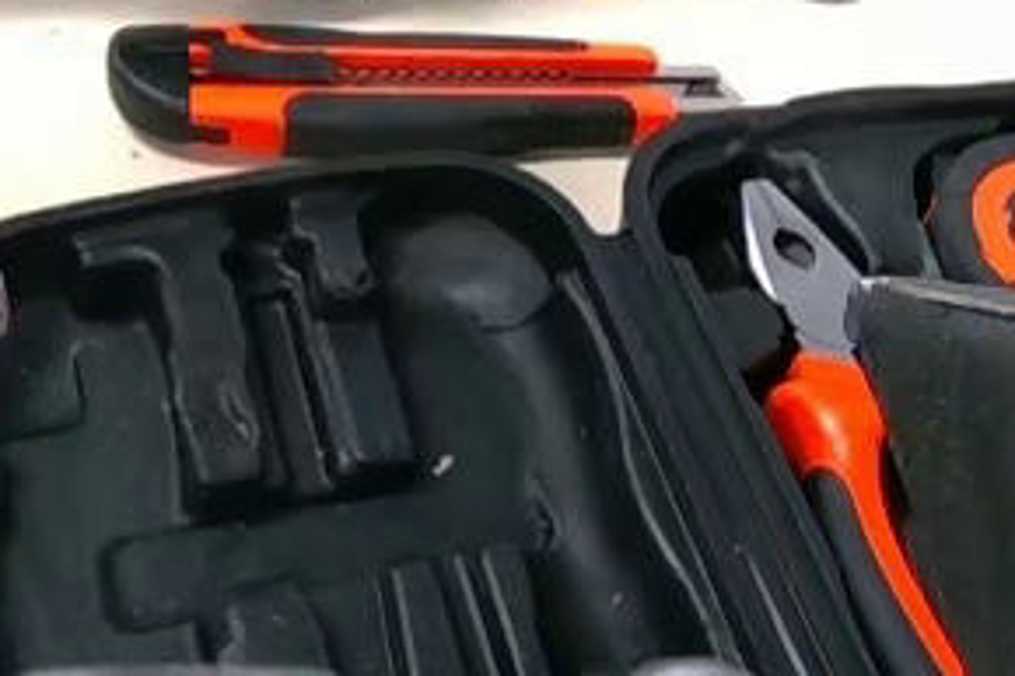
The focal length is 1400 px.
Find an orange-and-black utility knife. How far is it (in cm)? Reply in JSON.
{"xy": [190, 82], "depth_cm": 32.8}
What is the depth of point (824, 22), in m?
0.367
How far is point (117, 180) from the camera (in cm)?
32.6
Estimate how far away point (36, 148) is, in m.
0.331
